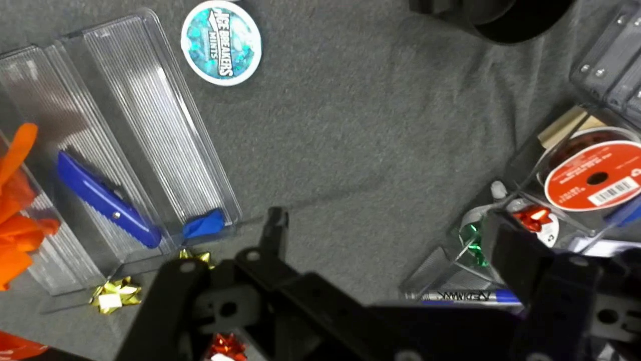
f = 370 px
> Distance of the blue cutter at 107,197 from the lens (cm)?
roughly 43.0 cm
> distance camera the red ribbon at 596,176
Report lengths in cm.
roughly 39.2 cm
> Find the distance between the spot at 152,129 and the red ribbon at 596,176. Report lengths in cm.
roughly 48.8 cm
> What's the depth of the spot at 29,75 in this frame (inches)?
roughly 15.2 in
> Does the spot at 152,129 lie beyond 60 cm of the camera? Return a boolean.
false
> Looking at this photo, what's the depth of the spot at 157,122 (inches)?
roughly 16.3 in
